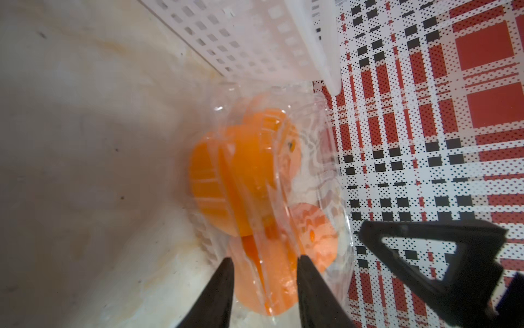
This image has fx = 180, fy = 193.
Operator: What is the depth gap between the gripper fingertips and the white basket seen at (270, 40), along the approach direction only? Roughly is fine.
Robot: 8 centimetres
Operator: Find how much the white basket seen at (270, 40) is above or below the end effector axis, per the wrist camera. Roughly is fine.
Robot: 10 centimetres up
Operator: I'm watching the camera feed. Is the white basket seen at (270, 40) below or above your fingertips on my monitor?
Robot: above
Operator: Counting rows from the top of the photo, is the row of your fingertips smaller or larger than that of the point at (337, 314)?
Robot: smaller
